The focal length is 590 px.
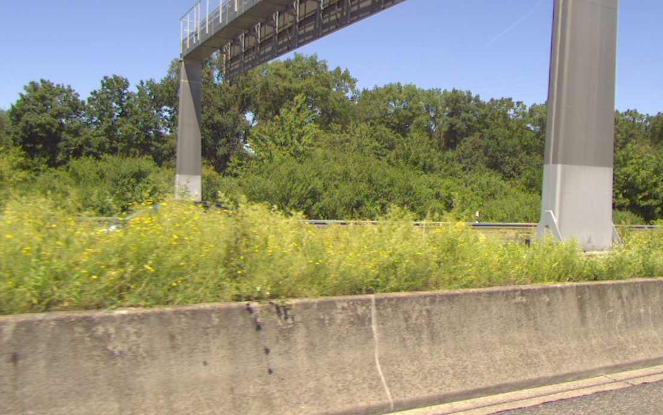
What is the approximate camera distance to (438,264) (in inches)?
212

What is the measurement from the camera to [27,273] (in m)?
3.84

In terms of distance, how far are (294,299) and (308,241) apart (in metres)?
0.54

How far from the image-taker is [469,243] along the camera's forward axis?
6608 millimetres

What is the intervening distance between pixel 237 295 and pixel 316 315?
1.98 ft

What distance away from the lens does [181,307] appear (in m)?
3.83

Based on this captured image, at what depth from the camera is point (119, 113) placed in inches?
2505

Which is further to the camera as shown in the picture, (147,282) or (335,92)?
(335,92)

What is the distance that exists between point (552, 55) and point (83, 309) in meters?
6.86

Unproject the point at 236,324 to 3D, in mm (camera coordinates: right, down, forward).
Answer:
(-654, 769, 4006)

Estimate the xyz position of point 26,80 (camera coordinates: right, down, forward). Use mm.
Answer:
(-32636, -13068, 61717)

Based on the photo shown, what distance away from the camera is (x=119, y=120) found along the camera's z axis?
63.1 metres

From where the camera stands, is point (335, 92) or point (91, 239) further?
point (335, 92)

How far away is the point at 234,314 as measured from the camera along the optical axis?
4.06 metres

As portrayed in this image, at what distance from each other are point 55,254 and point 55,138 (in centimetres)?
6134

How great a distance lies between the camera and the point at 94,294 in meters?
3.78

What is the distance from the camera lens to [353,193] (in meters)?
31.3

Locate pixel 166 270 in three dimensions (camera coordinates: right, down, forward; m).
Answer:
(-1.19, 0.44, 4.19)

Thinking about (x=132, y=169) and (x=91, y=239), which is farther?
(x=132, y=169)

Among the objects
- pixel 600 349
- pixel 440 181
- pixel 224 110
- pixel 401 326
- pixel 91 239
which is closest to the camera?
pixel 91 239

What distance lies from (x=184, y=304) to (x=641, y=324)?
4.94 metres

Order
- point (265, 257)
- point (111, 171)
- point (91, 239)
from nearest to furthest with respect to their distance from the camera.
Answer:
1. point (91, 239)
2. point (265, 257)
3. point (111, 171)

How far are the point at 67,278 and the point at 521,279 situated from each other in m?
4.09
